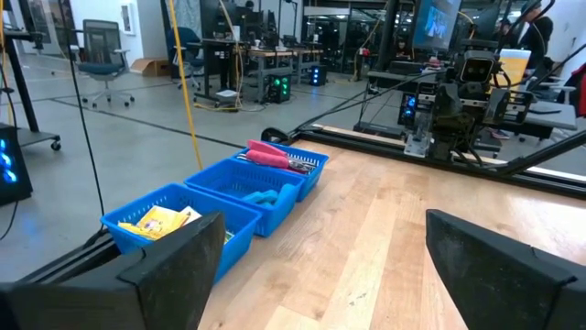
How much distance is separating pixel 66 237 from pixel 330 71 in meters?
4.624

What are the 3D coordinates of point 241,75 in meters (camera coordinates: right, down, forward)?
(-0.886, -1.504, 4.842)

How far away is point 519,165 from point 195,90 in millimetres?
5295

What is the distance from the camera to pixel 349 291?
0.344 m

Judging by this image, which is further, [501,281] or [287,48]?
[287,48]

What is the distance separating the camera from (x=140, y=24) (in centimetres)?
524.1

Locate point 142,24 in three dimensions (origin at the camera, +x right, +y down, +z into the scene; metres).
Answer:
(-2.758, -2.580, 5.289)

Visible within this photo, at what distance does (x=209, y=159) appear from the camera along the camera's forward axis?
2687mm

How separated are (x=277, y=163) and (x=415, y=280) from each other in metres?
0.274

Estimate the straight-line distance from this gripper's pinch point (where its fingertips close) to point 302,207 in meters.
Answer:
0.400

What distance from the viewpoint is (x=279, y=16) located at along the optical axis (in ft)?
15.560

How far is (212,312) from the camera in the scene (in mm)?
305

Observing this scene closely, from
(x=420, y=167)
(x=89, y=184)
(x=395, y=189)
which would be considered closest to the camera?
(x=395, y=189)

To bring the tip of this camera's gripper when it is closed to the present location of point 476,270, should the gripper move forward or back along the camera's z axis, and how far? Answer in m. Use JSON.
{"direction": "back", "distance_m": 0.030}

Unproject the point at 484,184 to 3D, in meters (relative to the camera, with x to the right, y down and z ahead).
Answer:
(0.414, 0.037, 0.643)

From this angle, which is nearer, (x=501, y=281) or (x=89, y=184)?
(x=501, y=281)

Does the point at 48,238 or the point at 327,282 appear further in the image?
the point at 48,238

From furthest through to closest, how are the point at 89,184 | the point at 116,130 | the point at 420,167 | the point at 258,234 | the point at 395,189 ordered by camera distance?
the point at 116,130 > the point at 89,184 > the point at 420,167 > the point at 395,189 > the point at 258,234

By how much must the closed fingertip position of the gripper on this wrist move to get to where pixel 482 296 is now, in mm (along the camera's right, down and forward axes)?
(39, 15, -32)

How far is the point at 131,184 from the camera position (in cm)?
217.7

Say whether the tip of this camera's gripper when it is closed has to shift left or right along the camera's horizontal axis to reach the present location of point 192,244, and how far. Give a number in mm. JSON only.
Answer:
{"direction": "left", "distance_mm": 38}

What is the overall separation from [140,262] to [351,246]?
1.256 feet

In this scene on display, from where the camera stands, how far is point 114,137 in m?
3.041

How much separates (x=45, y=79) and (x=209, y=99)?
2371 mm

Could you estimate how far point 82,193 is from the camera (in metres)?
2.025

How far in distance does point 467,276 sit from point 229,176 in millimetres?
469

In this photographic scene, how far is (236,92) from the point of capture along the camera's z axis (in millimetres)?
4660
